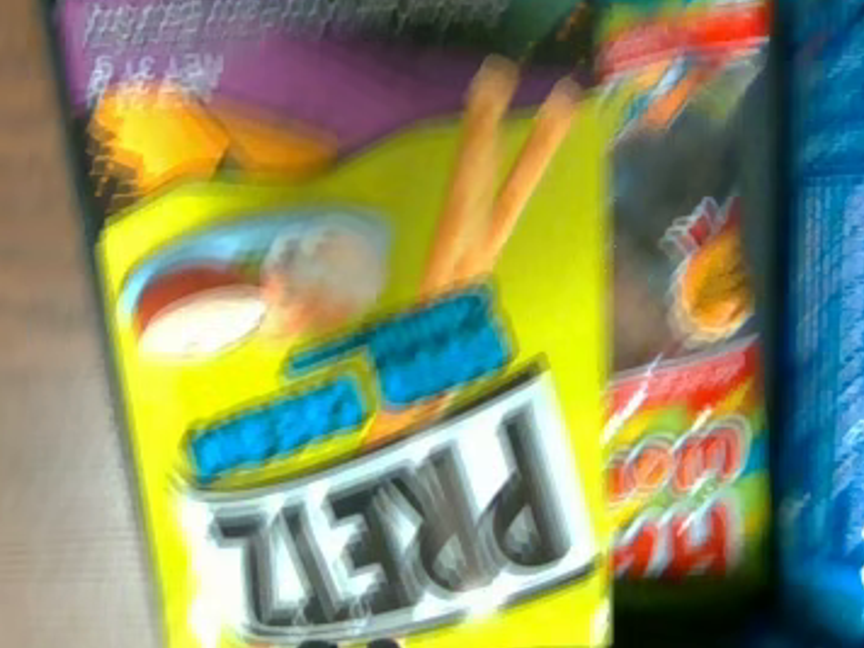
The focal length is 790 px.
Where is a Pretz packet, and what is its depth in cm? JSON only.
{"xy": [350, 132], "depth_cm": 11.6}
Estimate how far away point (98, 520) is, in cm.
23.5
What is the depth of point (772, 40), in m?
0.165
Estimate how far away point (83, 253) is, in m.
0.207
